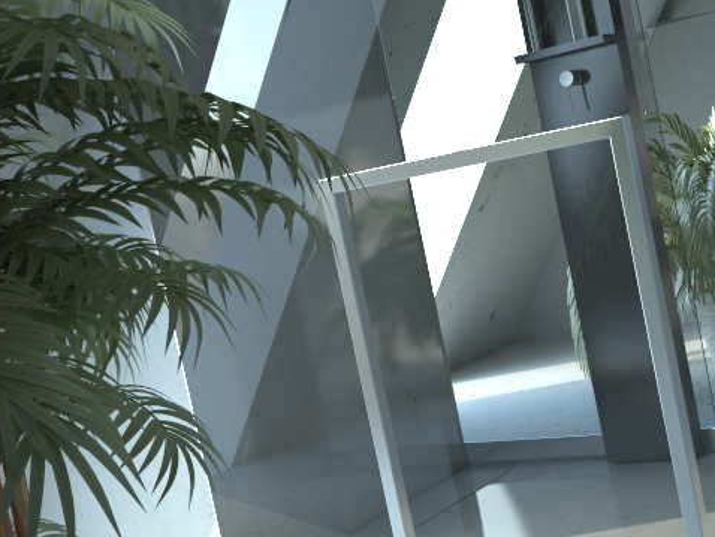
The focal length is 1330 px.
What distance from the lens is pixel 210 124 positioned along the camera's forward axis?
137 centimetres

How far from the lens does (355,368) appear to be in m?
2.66

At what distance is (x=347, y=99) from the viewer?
8.40 feet

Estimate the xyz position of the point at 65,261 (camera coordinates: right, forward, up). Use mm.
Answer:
(-304, 1407, 8)

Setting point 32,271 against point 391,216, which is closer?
point 32,271

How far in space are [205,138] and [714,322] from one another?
2.19 m

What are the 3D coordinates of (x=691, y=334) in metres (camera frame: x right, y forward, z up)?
(0.57, 2.22, -0.11)

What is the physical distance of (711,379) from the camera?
3286 mm

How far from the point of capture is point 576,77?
2263mm

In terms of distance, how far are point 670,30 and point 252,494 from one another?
149cm

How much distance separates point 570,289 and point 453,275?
24 cm

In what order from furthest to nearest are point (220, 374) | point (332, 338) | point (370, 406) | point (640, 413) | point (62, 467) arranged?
1. point (220, 374)
2. point (332, 338)
3. point (370, 406)
4. point (640, 413)
5. point (62, 467)

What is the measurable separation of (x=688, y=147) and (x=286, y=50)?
113cm

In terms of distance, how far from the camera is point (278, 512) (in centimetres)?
286

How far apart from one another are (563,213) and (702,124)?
1.02 m

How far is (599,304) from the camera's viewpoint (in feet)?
7.59

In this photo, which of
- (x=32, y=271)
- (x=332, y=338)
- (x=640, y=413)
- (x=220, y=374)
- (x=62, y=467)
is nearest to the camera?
(x=62, y=467)

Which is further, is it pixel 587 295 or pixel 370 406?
pixel 370 406

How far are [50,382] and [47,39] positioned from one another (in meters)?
0.28

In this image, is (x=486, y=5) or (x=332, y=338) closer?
(x=486, y=5)

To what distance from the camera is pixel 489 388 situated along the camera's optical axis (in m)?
2.48

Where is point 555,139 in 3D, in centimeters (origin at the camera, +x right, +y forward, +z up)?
(33, 216, 21)

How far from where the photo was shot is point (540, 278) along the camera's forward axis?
93.4 inches
